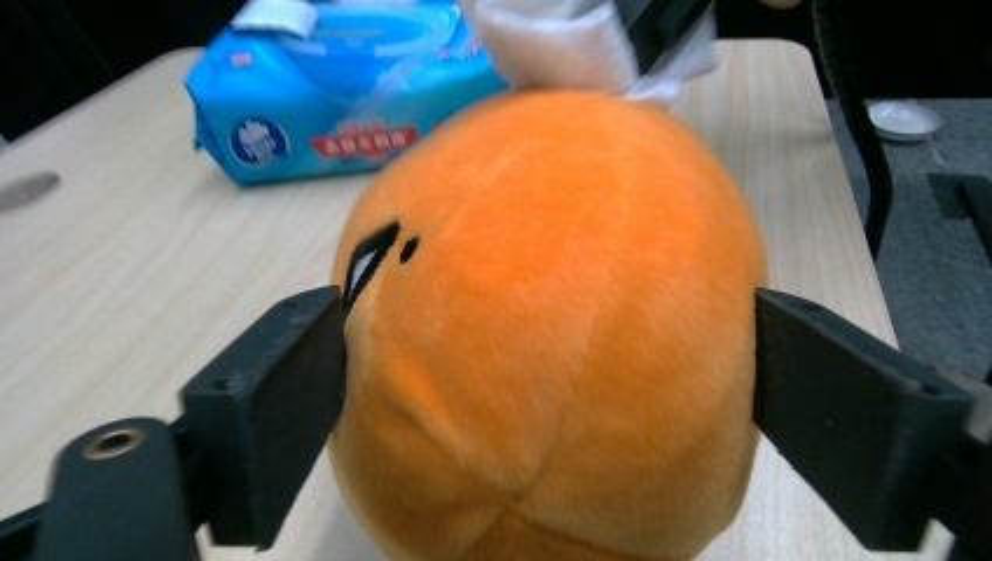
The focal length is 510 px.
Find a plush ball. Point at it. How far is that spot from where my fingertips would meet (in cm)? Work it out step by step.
Where the fingertips would meet: pixel (518, 258), depth ≈ 10.8 cm
Plush ball: pixel (548, 265), depth ≈ 7.8 cm
Forward = object depth − fingertip depth = 7.8 − 10.8 = -3.0 cm
Right of the fingertips ≈ 0.3 cm
Down from the fingertips ≈ 0.2 cm
Total distance = √(forward² + right² + down²) = √((-3.0)² + 0.3² + 0.2²) = 3.0 cm
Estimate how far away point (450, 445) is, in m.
0.07
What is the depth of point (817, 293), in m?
0.20
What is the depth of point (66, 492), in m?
0.05
